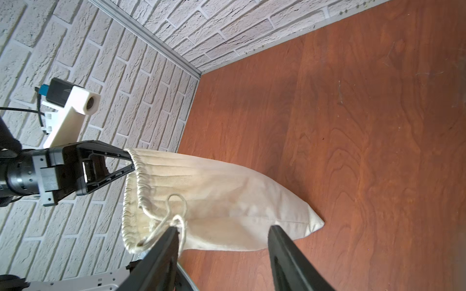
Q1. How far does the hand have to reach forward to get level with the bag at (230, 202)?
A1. about 8.8 centimetres

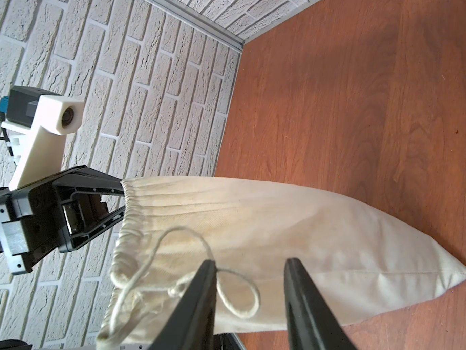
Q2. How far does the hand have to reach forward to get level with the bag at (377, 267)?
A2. about 6.7 centimetres

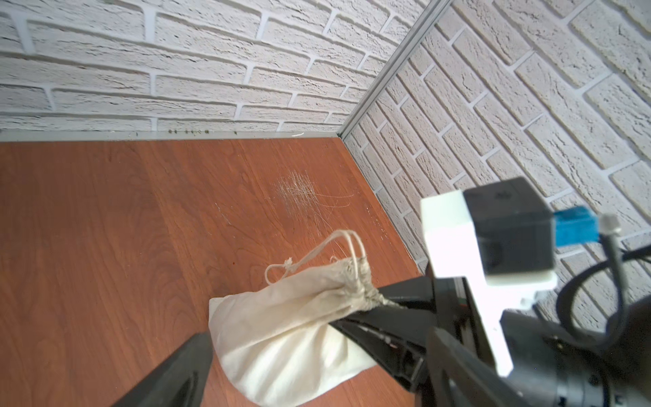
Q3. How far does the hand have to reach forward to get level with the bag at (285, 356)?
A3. about 5.7 centimetres

